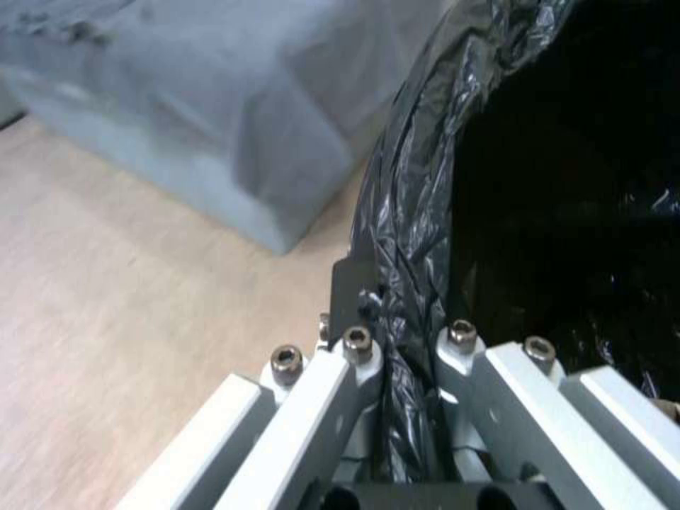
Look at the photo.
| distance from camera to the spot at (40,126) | 1255 mm |
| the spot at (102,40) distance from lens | 585 mm |
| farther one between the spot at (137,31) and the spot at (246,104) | the spot at (137,31) |
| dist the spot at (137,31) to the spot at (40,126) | 1043 mm |
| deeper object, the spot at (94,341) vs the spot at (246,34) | the spot at (94,341) |
